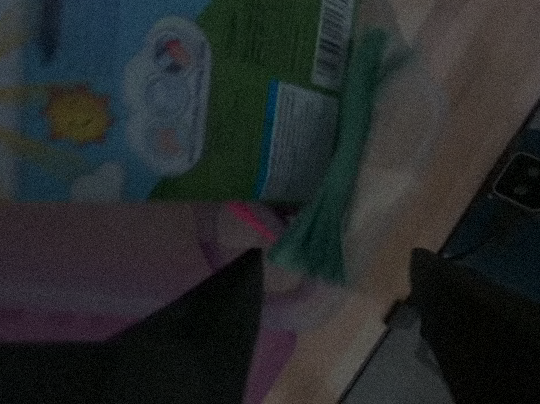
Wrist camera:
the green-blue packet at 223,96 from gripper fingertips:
5.7 centimetres
